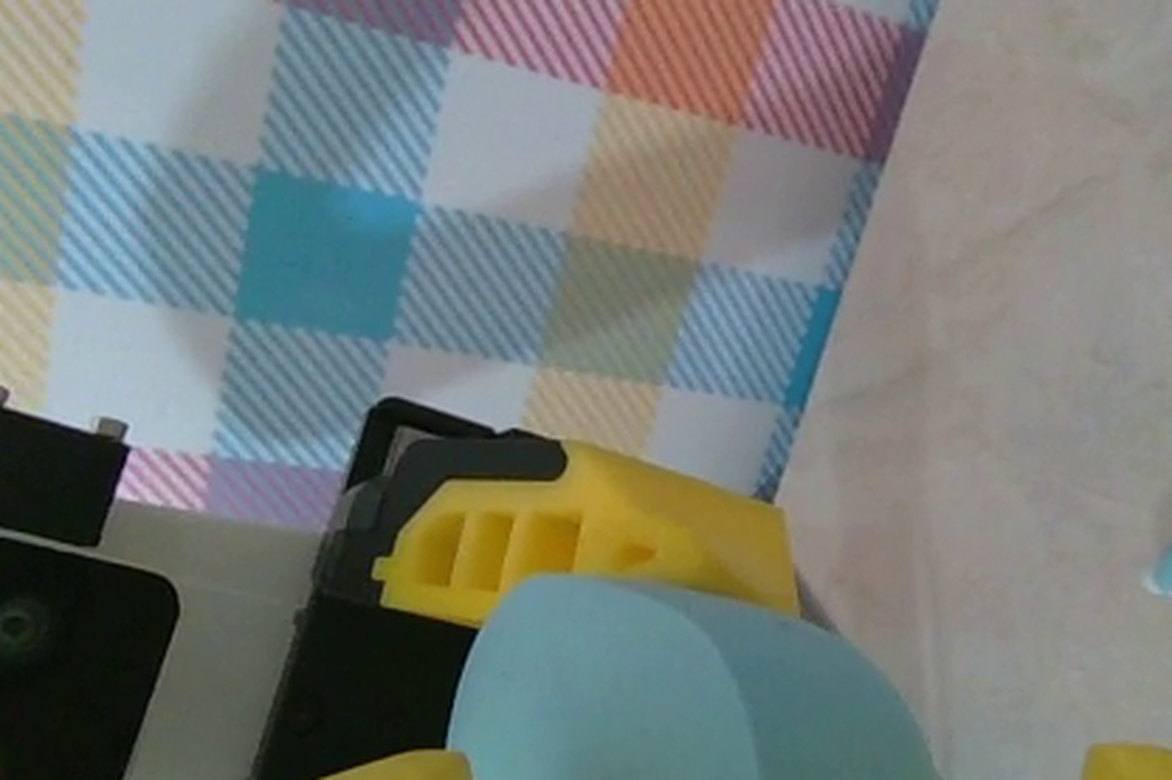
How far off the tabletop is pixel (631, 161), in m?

0.134 m

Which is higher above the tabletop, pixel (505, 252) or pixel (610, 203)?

pixel (505, 252)

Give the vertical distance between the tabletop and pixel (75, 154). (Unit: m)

0.422 m

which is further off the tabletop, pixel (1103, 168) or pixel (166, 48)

pixel (166, 48)

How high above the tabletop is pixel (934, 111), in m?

0.000 m

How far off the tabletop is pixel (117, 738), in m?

0.330 m

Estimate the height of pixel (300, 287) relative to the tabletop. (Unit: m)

0.304 m

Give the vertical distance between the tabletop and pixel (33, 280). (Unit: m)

0.434 m

